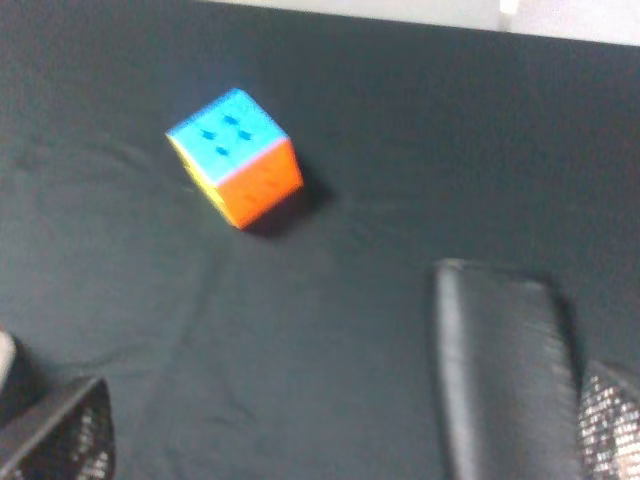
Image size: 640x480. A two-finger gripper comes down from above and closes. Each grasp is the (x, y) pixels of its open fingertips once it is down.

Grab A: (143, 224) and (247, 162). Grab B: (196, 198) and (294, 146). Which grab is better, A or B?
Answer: B

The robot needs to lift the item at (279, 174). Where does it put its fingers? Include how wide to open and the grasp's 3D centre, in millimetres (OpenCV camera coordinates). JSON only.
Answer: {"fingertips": [[193, 207], [279, 125]], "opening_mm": 87, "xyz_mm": [-59, -53, 427]}

